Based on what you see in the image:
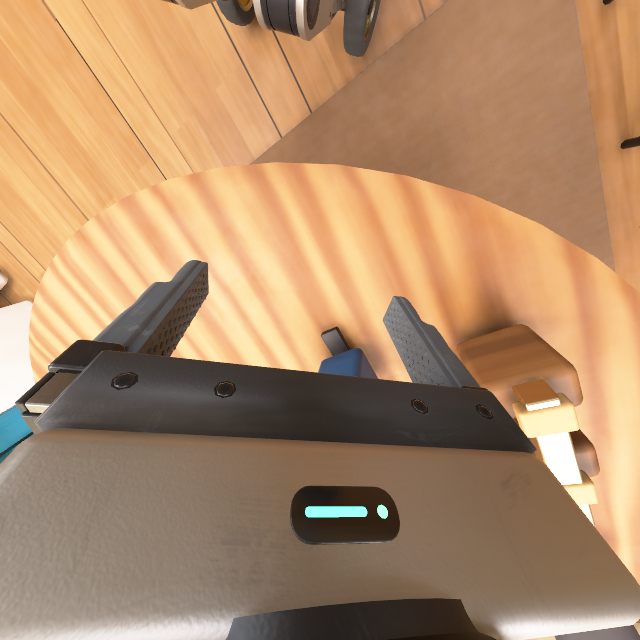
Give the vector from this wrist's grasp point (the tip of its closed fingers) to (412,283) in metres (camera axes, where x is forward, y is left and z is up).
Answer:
(0.117, -0.111, 0.024)

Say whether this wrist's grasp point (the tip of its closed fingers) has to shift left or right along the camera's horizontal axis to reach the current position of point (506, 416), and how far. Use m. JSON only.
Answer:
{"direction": "right", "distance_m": 0.064}

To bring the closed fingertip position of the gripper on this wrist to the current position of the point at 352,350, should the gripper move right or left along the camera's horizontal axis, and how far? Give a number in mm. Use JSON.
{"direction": "right", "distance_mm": 49}

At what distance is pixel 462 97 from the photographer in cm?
74.9

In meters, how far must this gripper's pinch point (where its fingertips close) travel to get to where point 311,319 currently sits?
0.163

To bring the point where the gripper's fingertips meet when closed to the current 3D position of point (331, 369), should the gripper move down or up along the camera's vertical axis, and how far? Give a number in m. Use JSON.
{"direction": "down", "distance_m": 0.073}

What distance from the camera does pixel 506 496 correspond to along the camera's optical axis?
0.166 ft

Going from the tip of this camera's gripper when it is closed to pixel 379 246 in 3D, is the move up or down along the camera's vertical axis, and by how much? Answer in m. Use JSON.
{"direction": "up", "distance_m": 0.061}

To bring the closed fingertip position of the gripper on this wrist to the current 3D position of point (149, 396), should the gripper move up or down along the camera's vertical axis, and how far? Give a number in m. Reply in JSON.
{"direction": "down", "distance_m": 0.032}

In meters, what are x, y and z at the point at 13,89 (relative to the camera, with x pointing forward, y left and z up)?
(1.013, 1.262, 0.949)

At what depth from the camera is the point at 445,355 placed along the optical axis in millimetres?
112

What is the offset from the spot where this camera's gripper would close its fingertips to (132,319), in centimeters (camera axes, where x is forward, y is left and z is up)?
(-6.6, 5.6, -1.6)

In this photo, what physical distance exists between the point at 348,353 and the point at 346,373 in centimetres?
3.9

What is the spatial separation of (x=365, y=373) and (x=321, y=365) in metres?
0.059

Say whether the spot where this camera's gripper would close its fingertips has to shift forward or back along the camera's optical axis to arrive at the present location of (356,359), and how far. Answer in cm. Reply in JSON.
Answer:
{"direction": "forward", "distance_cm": 12.7}

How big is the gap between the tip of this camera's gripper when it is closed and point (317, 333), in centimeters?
17.3

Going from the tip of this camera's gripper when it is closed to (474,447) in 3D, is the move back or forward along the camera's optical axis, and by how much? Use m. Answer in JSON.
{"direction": "back", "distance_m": 0.091}

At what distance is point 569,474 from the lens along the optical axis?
0.200 meters

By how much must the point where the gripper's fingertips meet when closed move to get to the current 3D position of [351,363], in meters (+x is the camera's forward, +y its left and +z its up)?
(0.123, -0.045, -0.064)

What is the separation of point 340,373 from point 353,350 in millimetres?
40
